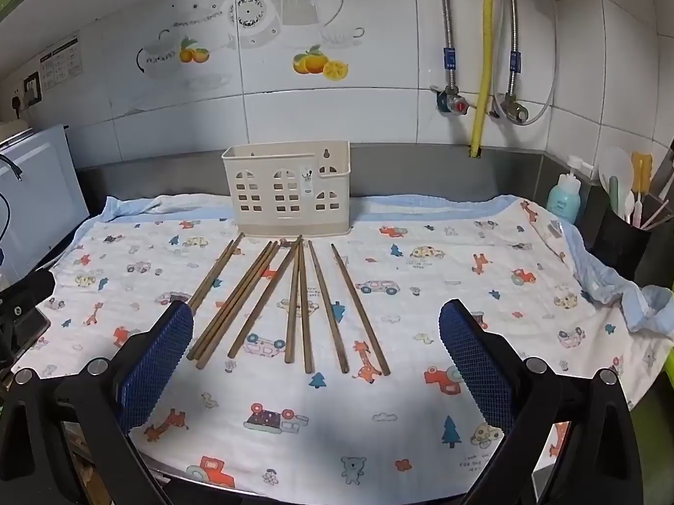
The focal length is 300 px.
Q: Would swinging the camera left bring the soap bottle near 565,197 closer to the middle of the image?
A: no
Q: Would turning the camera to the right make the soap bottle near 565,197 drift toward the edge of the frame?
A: no
